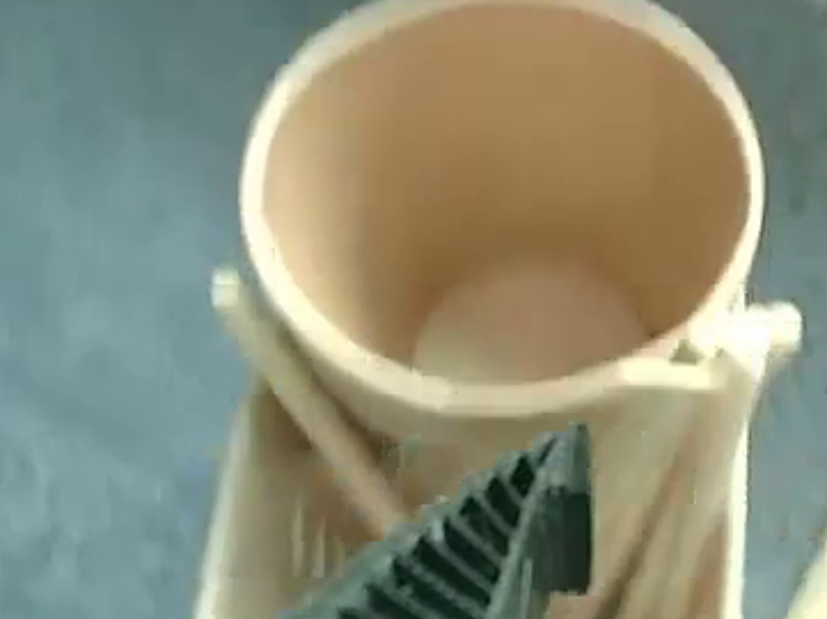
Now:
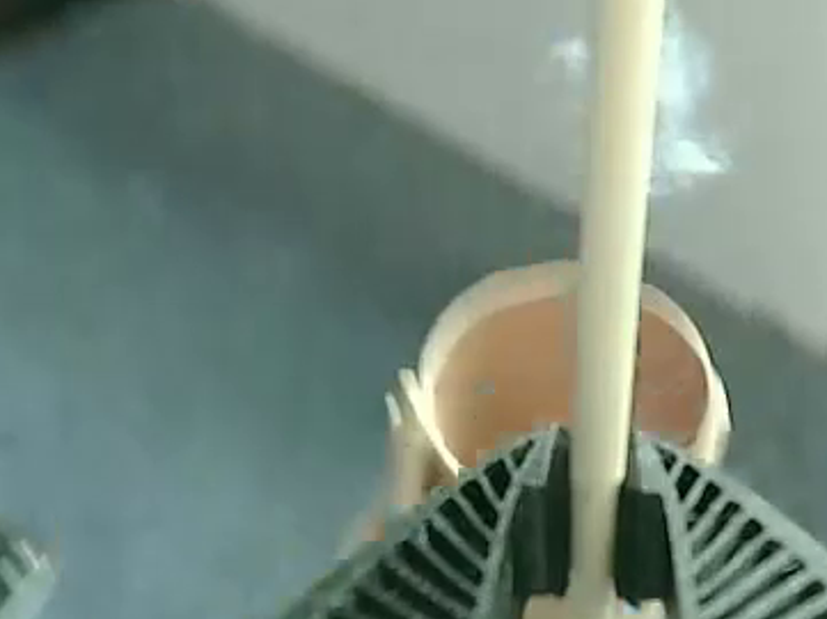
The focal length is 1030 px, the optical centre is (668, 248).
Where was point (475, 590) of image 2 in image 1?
on the gripper
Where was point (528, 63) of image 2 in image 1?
out of view
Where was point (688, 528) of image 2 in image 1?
on the gripper
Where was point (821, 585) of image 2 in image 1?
on the gripper
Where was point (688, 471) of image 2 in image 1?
on the gripper
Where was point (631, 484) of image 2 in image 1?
on the gripper
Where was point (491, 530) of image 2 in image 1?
on the gripper
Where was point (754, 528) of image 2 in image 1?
on the gripper
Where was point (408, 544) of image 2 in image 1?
on the gripper
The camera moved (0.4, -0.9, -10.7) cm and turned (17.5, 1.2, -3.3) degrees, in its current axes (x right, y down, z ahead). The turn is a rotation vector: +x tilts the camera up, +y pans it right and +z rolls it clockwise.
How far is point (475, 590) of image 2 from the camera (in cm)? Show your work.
Same point in image 1: it moves with the camera, so can't triangulate
Depth ≈ 9.6 cm
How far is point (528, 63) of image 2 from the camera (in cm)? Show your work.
Same point in image 1: out of view, so can't triangulate
Depth ≈ 52.7 cm
